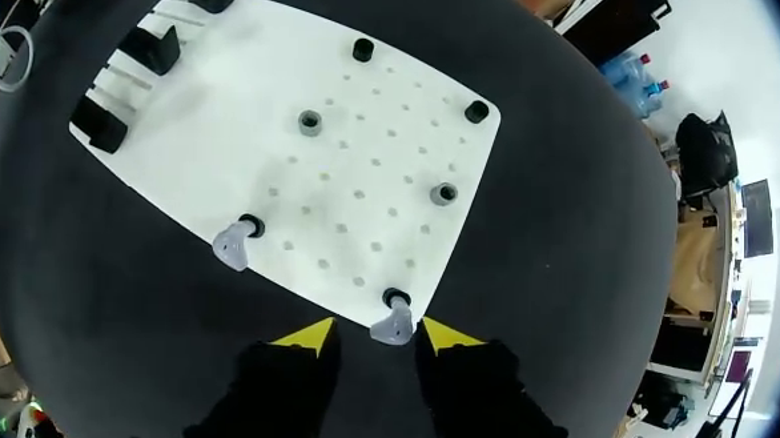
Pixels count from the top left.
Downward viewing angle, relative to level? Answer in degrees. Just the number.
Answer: 76
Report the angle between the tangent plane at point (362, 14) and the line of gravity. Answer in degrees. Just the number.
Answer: 90
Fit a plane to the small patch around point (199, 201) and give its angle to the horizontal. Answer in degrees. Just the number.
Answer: 2
